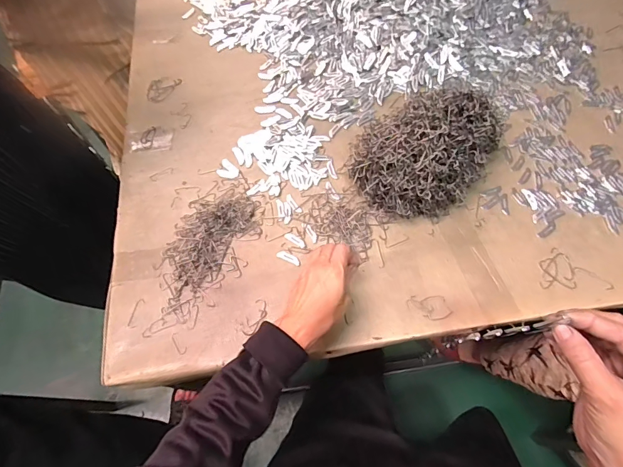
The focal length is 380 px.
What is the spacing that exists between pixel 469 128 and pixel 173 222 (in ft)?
1.488

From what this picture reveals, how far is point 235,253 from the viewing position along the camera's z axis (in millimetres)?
553

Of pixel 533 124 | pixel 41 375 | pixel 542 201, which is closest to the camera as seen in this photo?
pixel 542 201

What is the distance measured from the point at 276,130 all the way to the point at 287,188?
11.6 cm

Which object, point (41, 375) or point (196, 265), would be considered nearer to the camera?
point (196, 265)

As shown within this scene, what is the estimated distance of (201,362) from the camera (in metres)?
0.487

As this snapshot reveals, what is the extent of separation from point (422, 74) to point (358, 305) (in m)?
0.438

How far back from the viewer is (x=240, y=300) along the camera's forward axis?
52.4 centimetres

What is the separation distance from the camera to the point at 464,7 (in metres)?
0.693

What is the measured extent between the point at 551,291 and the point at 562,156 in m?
0.228

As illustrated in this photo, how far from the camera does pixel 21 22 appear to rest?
33.07 inches

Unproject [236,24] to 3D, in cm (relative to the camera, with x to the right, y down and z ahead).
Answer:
(-15.4, -43.0, 77.6)

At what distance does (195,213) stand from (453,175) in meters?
0.386

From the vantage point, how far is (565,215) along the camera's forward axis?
1.804 ft

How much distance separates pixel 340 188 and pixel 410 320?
226 millimetres

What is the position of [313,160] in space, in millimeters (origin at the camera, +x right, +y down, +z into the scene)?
(3, -120, 620)

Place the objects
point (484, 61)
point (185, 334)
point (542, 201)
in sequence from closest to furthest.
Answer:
point (185, 334), point (542, 201), point (484, 61)

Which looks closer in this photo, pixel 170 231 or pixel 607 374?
pixel 607 374

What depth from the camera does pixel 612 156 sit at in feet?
1.934

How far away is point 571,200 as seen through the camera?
21.90 inches

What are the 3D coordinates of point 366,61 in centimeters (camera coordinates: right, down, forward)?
(10.2, -32.1, 70.1)

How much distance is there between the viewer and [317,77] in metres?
0.703

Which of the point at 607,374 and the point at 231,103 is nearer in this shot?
the point at 607,374
